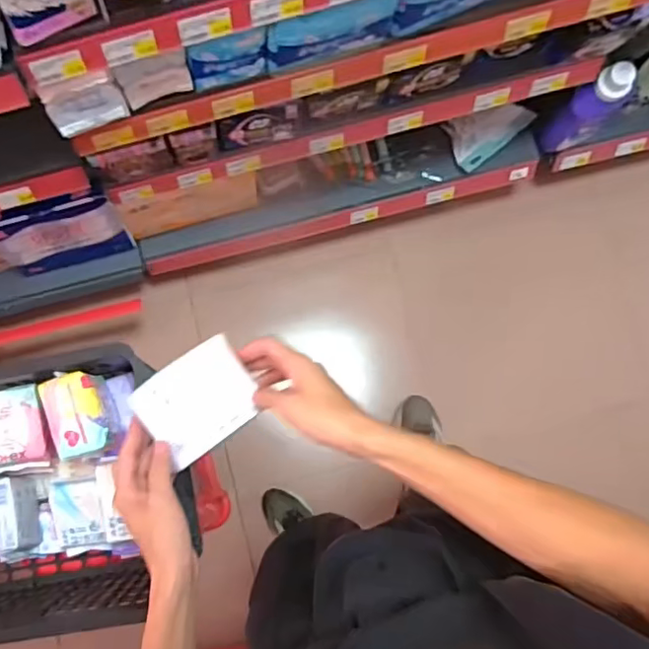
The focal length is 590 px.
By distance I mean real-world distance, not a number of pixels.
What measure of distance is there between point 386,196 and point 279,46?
1.954ft

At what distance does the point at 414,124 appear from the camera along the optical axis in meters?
1.16

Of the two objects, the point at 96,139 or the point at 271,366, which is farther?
the point at 96,139

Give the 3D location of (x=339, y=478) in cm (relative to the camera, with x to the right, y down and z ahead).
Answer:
(3.1, 40.3, 148.4)

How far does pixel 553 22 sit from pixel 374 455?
2.560ft

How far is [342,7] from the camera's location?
2.562ft

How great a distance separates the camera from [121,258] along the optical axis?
1.33 m

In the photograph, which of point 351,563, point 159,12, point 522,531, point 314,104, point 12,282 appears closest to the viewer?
point 522,531

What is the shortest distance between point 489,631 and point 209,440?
0.911 feet

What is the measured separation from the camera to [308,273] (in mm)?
1507

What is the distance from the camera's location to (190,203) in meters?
1.20

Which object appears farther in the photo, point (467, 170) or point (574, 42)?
point (467, 170)

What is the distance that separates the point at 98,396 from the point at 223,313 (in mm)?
795

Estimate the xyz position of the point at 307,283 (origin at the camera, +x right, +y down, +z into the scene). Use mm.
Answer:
(-56, -91, 1517)

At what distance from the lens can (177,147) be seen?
996mm

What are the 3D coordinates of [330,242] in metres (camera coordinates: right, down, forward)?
(0.001, -0.186, 1.484)

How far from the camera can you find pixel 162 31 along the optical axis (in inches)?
27.90

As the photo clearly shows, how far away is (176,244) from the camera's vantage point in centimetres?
135.0

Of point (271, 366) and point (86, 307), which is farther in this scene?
point (86, 307)

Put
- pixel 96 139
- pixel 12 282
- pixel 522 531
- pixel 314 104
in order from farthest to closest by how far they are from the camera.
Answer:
pixel 12 282 → pixel 314 104 → pixel 96 139 → pixel 522 531

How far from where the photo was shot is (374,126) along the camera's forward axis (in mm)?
1133

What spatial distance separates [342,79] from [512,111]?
590 millimetres

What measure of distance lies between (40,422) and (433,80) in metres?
0.84
